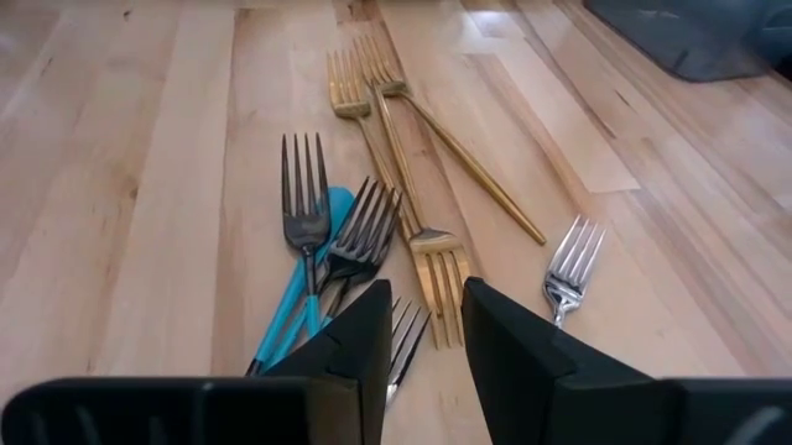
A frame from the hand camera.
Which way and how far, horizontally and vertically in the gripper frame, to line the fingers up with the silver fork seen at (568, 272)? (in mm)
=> You'd move 86 millimeters to the right and 47 millimeters down.
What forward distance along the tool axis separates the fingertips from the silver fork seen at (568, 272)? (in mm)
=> Roughly 103 millimeters ahead of the tips.
